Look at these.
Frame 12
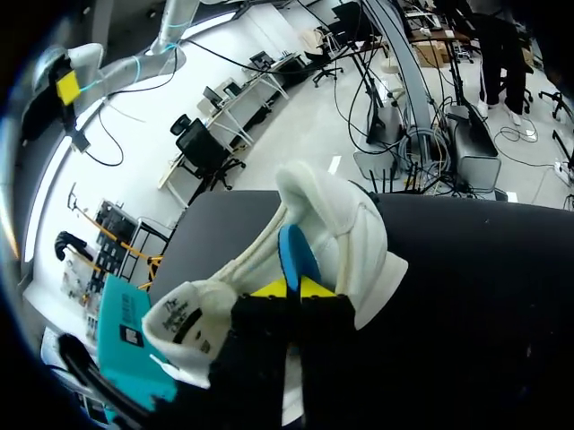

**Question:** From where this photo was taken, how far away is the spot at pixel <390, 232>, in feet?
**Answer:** 0.5 ft

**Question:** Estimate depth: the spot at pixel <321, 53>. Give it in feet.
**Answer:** 8.3 ft

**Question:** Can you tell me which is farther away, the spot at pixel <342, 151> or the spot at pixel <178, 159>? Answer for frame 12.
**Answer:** the spot at pixel <178, 159>

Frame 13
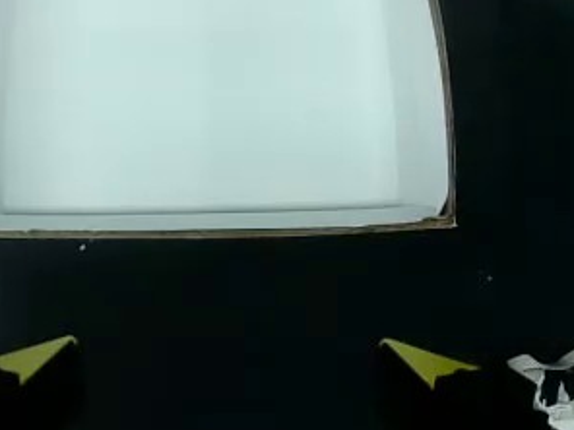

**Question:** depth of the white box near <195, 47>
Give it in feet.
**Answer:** 1.1 ft

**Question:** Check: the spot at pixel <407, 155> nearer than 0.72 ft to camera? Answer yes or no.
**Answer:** no

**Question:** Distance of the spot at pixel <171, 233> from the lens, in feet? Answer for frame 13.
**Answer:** 0.8 ft

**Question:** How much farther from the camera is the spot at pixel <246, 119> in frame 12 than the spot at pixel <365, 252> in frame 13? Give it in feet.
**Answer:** 10.1 ft

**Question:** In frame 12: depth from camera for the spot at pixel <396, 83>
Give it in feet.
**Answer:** 5.1 ft

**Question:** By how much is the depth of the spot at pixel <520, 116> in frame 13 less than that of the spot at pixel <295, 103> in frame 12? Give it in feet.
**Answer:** 8.8 ft

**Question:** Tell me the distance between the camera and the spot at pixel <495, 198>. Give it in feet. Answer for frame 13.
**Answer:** 1.3 ft

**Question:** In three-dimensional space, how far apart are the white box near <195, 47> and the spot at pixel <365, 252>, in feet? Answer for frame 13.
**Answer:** 0.8 ft

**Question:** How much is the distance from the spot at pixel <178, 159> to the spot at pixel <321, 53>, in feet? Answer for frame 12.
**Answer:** 10.0 ft

